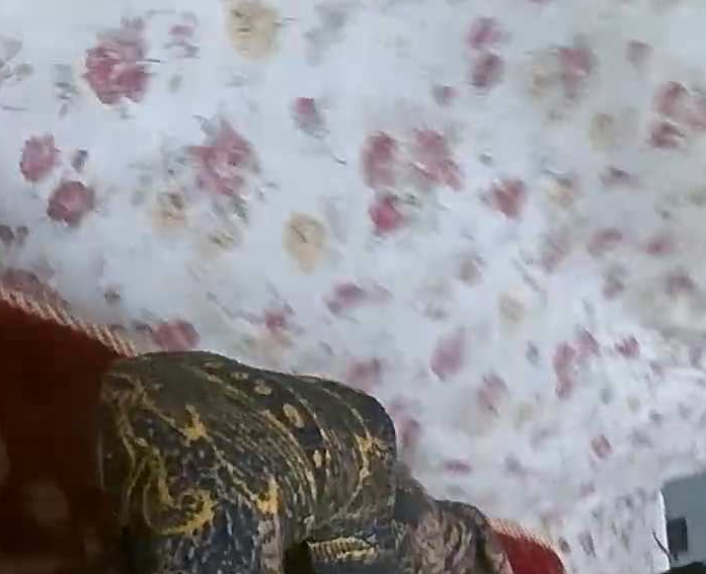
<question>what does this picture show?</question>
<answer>a dark cloth with yellow patterns sits bunched up by a white floral sheet, with some red fabric at the edge.</answer>
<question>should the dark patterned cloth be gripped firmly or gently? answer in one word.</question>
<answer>gently</answer>
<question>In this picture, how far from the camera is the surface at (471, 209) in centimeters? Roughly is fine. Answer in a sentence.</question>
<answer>The distance from the camera to the surface at (471, 209) is 36 centimeters.</answer>
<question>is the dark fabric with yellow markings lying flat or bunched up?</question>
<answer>bunched up</answer>
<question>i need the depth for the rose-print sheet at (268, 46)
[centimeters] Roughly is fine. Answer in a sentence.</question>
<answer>Seen from the camera, the rose-print sheet at (268, 46) lies at a depth of 25 centimeters.</answer>
